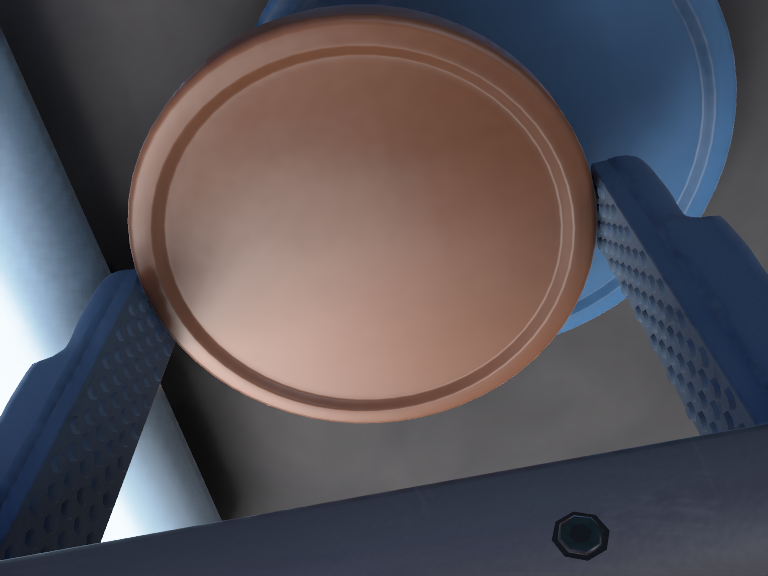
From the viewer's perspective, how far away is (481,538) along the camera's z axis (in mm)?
62

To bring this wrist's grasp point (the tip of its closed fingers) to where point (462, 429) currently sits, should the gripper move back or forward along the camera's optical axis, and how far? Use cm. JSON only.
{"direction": "forward", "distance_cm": 6.6}

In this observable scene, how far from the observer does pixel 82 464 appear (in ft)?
0.383

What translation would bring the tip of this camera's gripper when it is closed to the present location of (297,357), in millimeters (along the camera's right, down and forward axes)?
(-17, 24, 7)

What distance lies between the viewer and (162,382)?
0.208 metres

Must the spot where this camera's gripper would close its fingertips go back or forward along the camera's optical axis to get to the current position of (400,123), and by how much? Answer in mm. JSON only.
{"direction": "back", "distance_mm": 24}

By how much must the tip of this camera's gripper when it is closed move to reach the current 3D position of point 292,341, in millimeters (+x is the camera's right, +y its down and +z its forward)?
(-18, 20, 4)

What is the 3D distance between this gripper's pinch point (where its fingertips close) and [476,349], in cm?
3.3

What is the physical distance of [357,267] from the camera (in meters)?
0.148

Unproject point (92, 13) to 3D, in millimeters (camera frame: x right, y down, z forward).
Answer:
(-63, -59, 149)

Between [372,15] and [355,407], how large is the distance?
0.091m

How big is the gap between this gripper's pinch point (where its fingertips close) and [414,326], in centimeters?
1.9

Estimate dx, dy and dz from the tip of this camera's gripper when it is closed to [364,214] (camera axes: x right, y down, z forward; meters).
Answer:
(-0.001, -0.007, -0.014)

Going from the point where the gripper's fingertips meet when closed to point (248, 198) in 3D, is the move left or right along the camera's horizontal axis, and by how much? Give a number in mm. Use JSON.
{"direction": "left", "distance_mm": 24}

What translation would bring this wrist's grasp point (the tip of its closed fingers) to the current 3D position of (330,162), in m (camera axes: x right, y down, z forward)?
(-0.007, -0.017, -0.020)

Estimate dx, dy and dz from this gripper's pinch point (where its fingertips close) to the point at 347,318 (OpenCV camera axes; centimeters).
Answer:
(-0.5, 1.4, 0.1)

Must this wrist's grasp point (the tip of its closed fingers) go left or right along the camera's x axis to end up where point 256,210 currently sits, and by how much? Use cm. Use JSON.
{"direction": "left", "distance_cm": 2.2}

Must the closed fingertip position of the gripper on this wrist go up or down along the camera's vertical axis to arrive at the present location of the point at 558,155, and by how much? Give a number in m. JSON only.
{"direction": "up", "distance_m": 0.018}

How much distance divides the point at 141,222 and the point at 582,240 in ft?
0.293

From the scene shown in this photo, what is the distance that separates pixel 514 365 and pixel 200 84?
0.298ft
